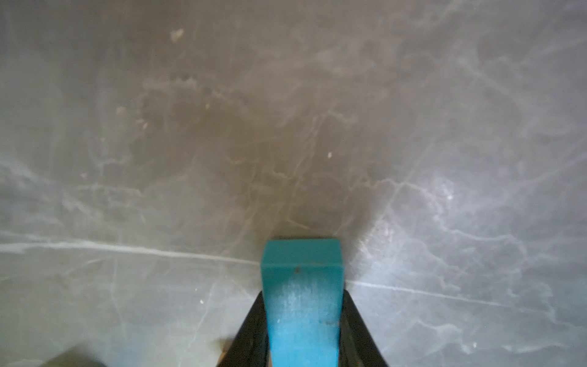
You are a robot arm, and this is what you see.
**Question:** Compare point <209, 245> with point <180, 88>: which one is closer to the camera?
**Answer:** Point <180, 88>

**Question:** Is the distance from the camera to point <169, 260> smaller than the distance from the camera to point <500, 131>? Yes or no?
**Answer:** No

**Question:** Depth of point <339, 243> from the viewer in cm? Round it.
**Answer:** Roughly 8 centimeters

**Question:** Give me the depth of point <132, 109>. Report lengths in cm. Round it.
**Answer:** Roughly 7 centimeters

**Question:** Distance from point <169, 260> to point <500, 131> in cm? Round it.
**Answer:** Roughly 14 centimeters

